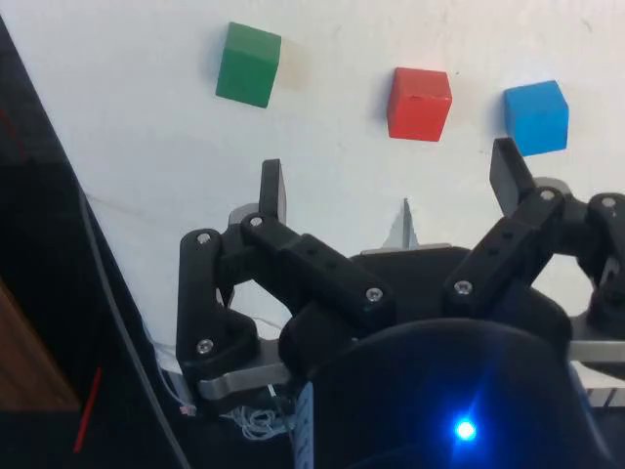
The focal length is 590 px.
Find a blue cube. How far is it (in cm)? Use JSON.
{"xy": [537, 107], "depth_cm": 55.9}
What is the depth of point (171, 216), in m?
0.725
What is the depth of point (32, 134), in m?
1.579
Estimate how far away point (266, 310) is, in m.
0.852
